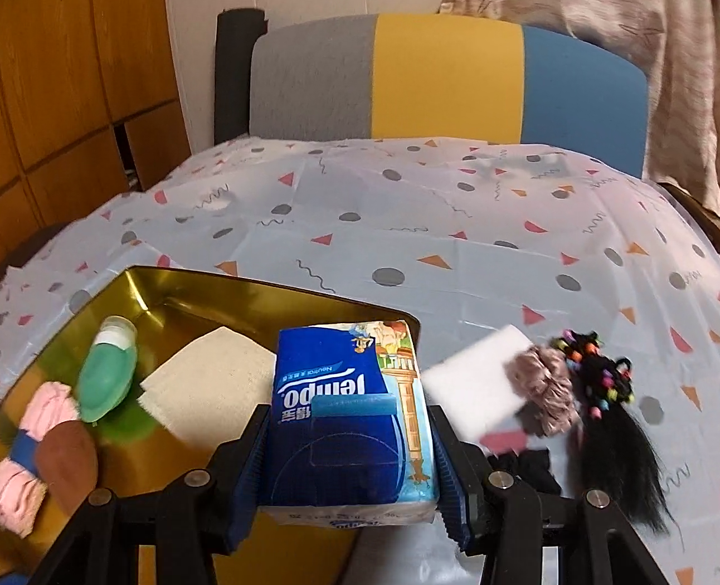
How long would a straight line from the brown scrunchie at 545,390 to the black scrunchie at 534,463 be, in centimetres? 5.7 centimetres or so.
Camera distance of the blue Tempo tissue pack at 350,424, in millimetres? Roughly 98 millimetres from the viewpoint.
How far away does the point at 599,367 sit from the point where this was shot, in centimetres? Its depth is about 20.6 centimetres.
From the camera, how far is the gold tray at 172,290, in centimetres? It's 28.3 centimetres away.
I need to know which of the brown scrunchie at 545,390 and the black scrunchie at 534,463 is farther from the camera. It's the brown scrunchie.
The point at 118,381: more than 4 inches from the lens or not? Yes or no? yes
